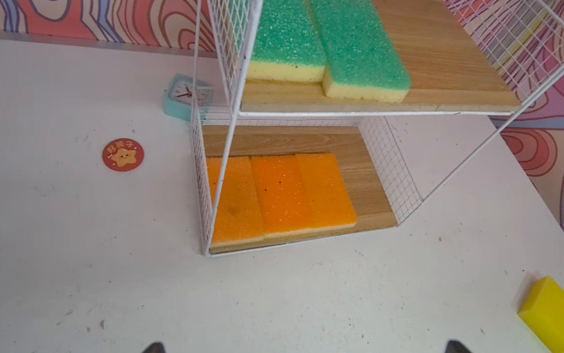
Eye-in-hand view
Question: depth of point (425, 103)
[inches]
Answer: 11.1 in

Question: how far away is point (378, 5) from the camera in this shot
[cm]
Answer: 35.6 cm

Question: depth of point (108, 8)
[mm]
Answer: 555 mm

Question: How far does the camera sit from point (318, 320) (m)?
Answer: 0.418 m

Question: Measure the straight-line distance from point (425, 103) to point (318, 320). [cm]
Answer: 27.8 cm

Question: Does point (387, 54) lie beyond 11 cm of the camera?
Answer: yep

